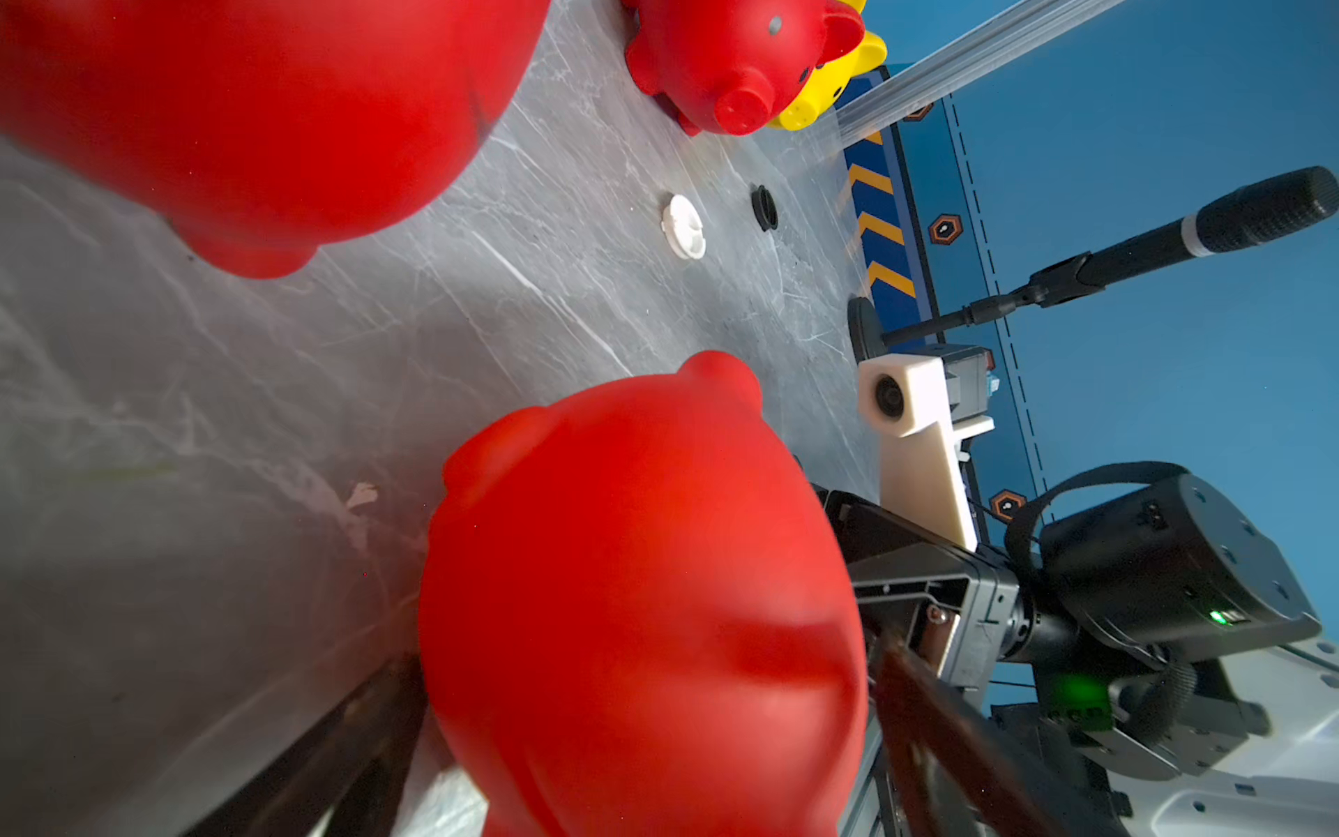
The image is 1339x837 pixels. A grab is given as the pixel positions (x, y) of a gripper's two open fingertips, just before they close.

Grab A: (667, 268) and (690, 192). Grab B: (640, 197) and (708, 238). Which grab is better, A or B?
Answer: B

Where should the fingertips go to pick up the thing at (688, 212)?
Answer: [[637, 210], [712, 245]]

